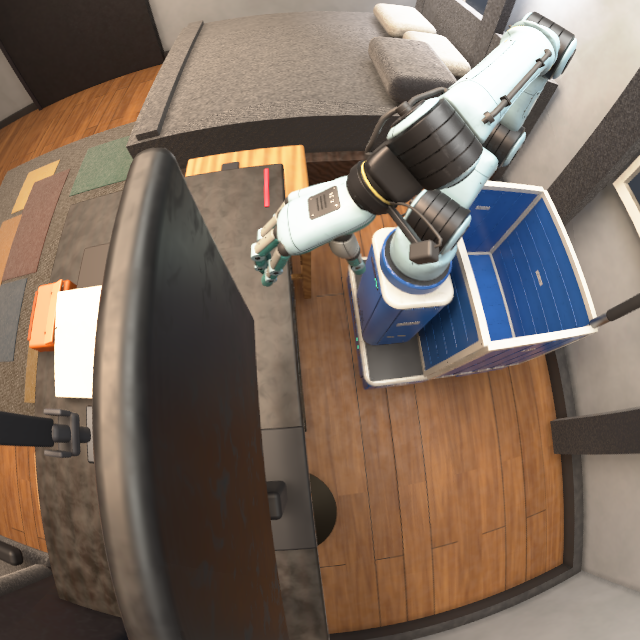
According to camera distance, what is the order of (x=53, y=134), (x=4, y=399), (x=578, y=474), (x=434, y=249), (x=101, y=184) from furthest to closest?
(x=53, y=134), (x=101, y=184), (x=4, y=399), (x=578, y=474), (x=434, y=249)

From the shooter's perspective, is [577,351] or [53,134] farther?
[53,134]

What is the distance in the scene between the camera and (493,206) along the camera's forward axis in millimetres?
1057

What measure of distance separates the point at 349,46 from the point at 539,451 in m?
2.572

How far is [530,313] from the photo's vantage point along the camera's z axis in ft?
3.776

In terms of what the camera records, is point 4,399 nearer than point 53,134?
Yes

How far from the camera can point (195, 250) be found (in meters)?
0.247

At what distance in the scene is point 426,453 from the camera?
4.309ft

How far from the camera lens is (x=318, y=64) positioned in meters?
1.487

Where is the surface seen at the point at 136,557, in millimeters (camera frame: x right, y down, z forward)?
(-87, 113, 111)

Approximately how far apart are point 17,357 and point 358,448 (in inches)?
78.26

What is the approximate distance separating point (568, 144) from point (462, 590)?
2.185m

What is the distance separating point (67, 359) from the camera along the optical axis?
61.5 centimetres

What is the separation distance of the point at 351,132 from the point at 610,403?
1773 mm

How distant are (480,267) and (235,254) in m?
1.131

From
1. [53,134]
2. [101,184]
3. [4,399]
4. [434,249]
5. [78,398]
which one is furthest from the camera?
[53,134]

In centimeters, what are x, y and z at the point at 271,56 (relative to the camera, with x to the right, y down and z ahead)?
(-29.1, -157.8, 152.3)

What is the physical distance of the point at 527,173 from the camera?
1486mm

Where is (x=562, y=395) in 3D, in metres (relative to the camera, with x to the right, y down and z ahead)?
(1.215, 0.378, 1.314)

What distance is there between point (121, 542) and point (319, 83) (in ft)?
6.125

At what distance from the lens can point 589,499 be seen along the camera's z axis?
109.0cm

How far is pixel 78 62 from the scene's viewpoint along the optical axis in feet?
6.326

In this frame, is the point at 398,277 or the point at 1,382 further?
the point at 1,382
